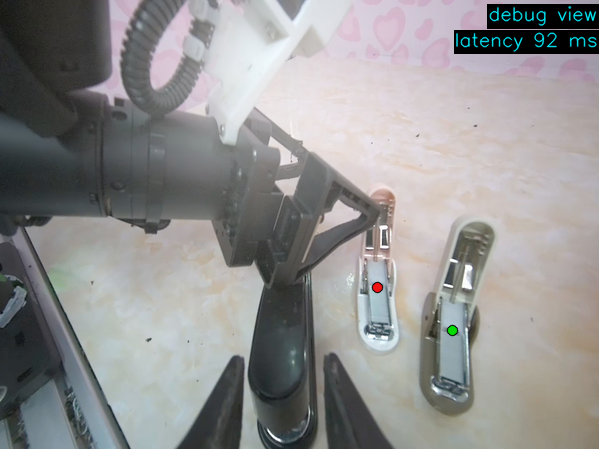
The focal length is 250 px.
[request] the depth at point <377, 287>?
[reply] ~188 mm
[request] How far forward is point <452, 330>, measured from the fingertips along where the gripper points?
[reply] ~53 mm
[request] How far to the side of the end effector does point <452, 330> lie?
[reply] Right by 112 mm
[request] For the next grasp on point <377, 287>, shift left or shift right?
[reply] Right
